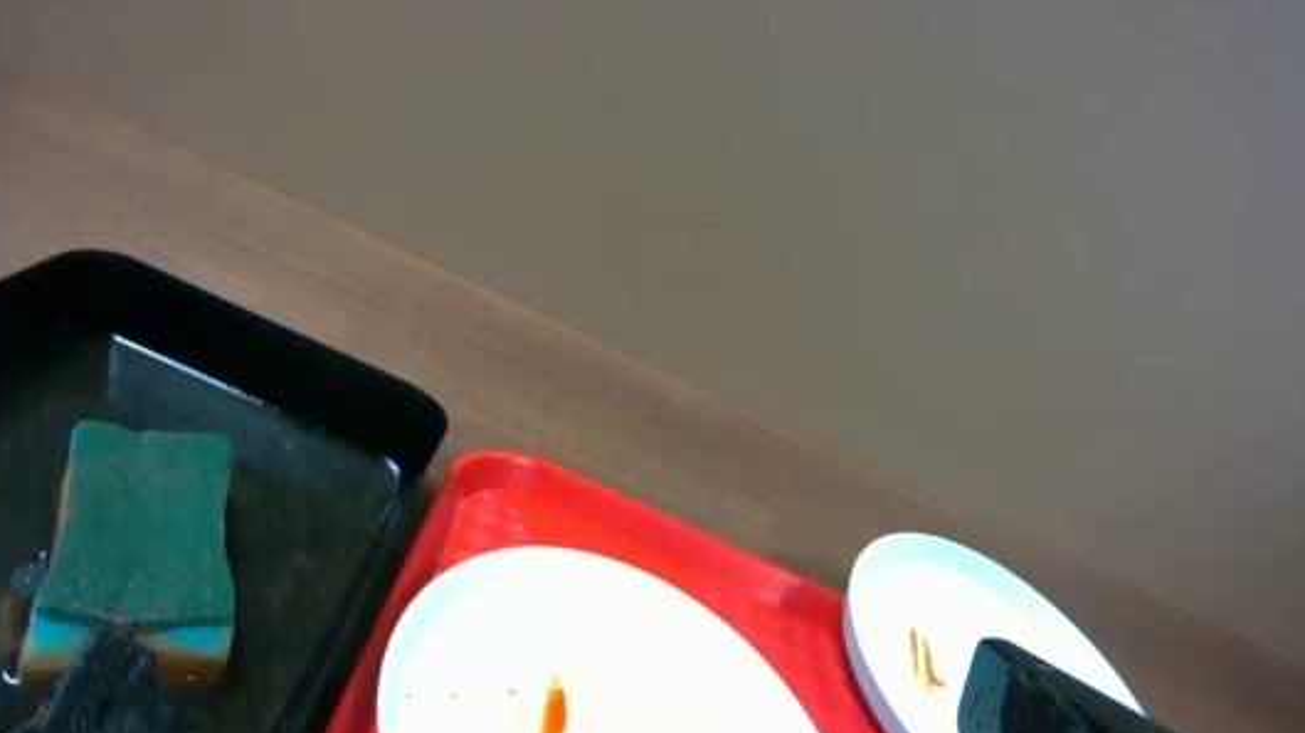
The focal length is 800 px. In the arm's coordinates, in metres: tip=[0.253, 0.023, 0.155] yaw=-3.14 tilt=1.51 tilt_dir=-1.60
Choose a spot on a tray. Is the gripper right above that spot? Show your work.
Tray: pixel (588, 512)
Spot straight below the gripper: below the image
Offset right in the image ≈ 0.090 m
Offset up in the image ≈ 0.274 m
Image right, in the arm's axes = (cos(yaw), sin(yaw)) = (cos(-3.14), sin(-3.14)) = (-1.000, -0.002)
Image up, in the arm's axes = (-sin(yaw), cos(yaw)) = (0.002, -1.000)
Move = offset right × image right + offset up × image up = 0.090 × (-1.000, -0.002) + 0.274 × (0.002, -1.000) = (-0.089, -0.274) m
Target = tip + move = (0.253, 0.023) + (-0.089, -0.274) = (0.164, -0.251) m
Length of the move = √((-0.089)² + (-0.274)²) = 0.288 m
Lined up (within 0.02 m)? 0.288 ≥ 0.02, so no
